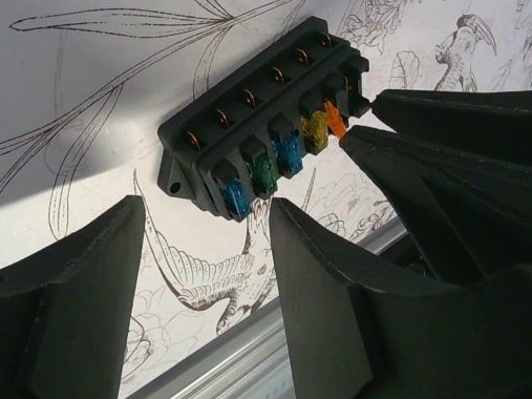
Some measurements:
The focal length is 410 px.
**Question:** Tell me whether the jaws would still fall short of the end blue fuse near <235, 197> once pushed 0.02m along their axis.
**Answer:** no

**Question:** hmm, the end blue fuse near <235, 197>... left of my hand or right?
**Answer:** right

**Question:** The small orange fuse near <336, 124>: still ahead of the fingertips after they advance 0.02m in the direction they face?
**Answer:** yes

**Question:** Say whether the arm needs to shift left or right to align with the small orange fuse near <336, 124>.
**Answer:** right

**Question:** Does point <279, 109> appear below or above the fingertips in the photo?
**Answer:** above

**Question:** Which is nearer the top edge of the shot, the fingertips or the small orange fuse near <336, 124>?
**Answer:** the small orange fuse near <336, 124>

